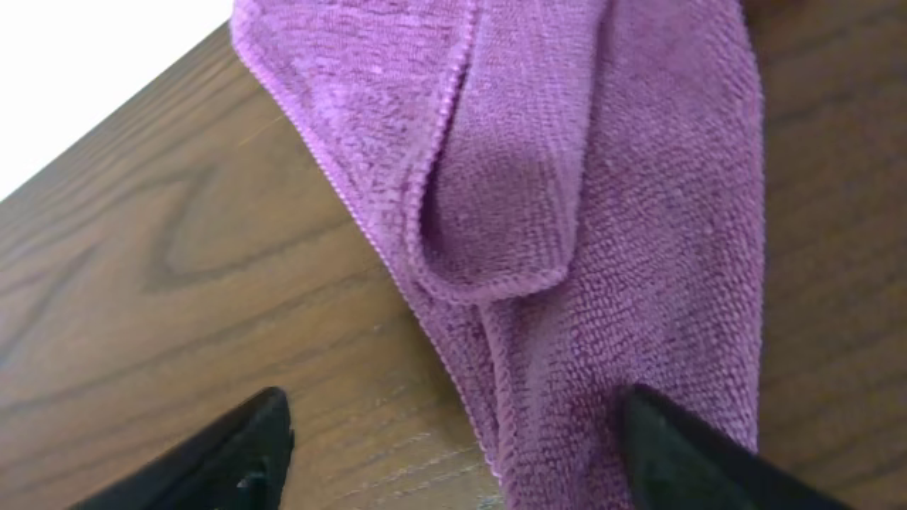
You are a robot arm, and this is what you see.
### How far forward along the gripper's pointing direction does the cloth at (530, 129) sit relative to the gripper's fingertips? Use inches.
1.1

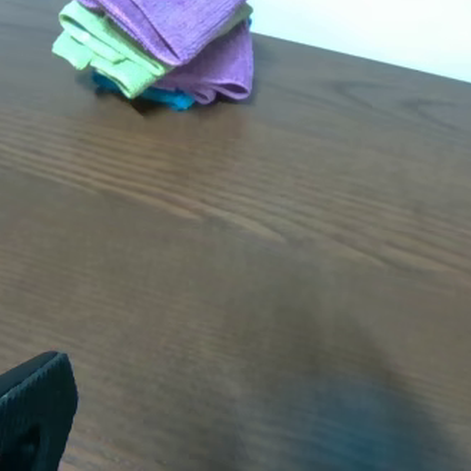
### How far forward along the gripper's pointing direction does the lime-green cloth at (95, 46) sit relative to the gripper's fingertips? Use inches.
12.7

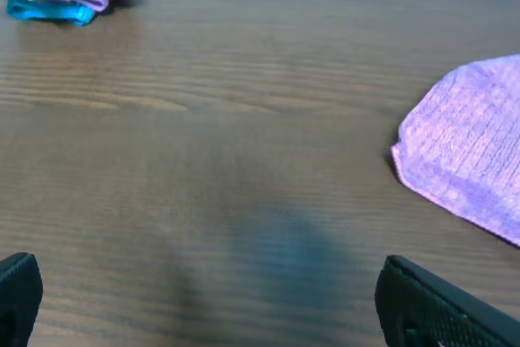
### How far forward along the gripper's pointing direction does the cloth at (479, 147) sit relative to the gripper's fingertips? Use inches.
6.8

